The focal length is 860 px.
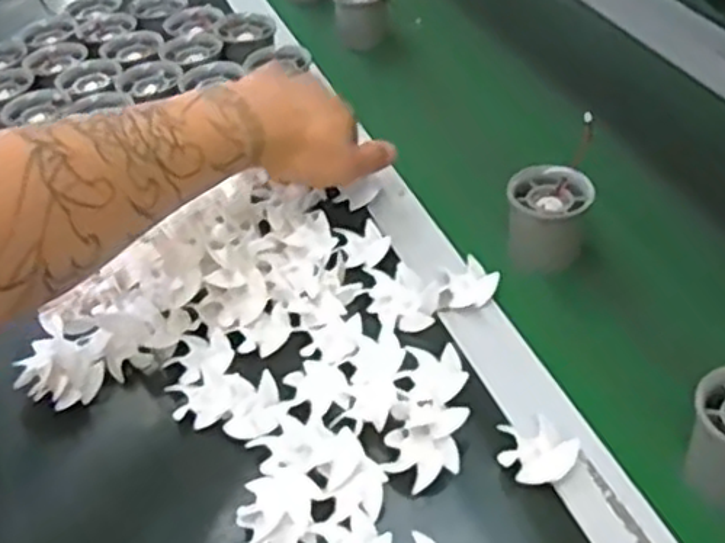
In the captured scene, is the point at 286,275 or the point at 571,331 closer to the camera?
the point at 286,275

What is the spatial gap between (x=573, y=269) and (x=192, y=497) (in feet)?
1.540

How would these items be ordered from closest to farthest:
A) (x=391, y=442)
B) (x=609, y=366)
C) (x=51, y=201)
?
(x=51, y=201)
(x=391, y=442)
(x=609, y=366)

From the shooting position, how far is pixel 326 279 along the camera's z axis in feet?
1.873

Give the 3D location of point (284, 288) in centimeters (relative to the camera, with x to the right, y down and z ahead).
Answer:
(-5.1, 1.1, 56.7)

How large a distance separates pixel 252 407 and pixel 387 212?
0.216m

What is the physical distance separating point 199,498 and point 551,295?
0.448 meters

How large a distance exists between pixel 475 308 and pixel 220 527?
21.0 centimetres

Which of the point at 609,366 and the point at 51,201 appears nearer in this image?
the point at 51,201

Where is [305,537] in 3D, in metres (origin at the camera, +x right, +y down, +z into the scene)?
(-0.029, 0.135, 0.437)

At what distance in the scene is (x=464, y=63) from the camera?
3.810ft

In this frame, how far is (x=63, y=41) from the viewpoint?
0.813 meters

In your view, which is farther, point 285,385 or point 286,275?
point 286,275

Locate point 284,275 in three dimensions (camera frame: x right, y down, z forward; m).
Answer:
(-0.052, 0.002, 0.578)

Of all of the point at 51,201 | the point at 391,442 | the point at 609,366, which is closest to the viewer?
the point at 51,201

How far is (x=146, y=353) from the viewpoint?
0.548m

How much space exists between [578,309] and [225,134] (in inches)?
16.65

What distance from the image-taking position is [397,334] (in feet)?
1.786

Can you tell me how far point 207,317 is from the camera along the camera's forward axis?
567mm

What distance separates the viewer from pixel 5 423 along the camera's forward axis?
1.744ft

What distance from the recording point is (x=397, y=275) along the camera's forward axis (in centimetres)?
57.2

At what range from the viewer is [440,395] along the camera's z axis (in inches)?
19.65

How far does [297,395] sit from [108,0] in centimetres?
54.1
